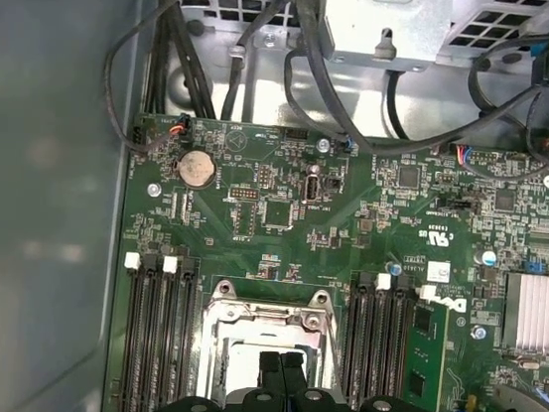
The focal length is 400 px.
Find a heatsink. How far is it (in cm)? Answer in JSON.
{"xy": [540, 311], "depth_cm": 21.7}
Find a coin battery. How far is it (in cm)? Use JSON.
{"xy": [194, 168], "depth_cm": 22.1}
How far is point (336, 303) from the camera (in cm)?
22.6
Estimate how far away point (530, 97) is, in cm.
21.1
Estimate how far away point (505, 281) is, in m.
0.227
